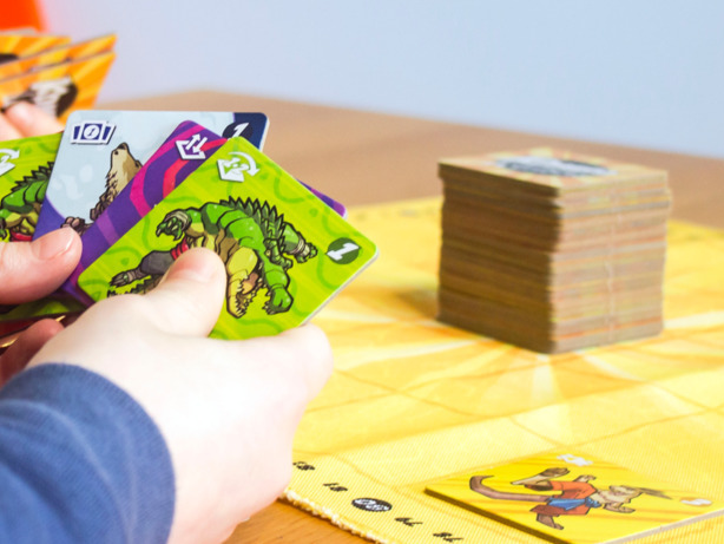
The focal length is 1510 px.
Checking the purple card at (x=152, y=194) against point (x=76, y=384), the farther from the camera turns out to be the purple card at (x=152, y=194).
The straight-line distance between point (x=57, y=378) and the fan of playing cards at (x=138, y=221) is 12 cm.
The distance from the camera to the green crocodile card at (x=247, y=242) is 48 cm.
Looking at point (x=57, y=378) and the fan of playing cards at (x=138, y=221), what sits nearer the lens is point (x=57, y=378).
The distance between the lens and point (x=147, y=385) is 40 cm.
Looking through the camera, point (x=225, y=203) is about 49 cm away.
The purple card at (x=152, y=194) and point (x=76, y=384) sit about 13 cm from each other.
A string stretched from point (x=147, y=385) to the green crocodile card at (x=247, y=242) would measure 10 cm.
